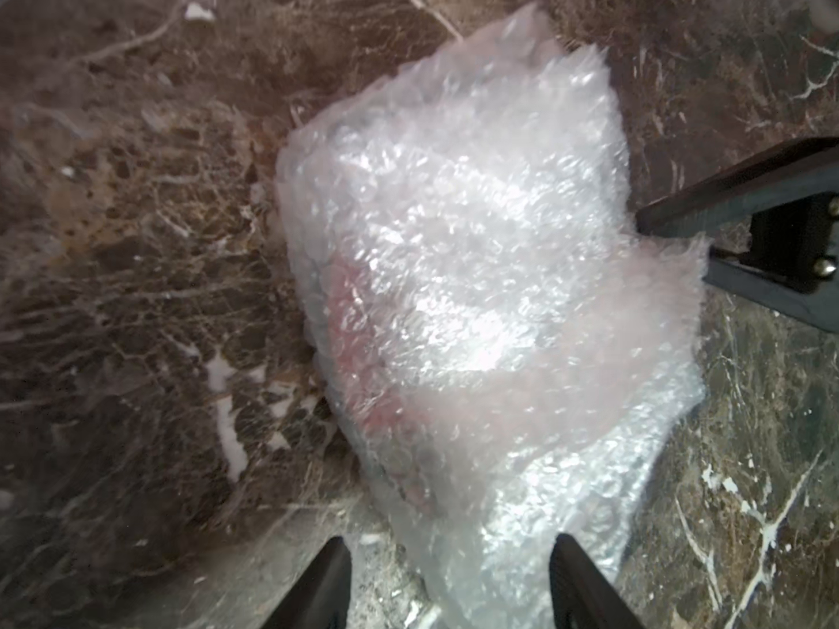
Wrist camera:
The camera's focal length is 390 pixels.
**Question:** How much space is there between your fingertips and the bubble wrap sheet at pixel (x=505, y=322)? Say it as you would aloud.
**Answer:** seven centimetres

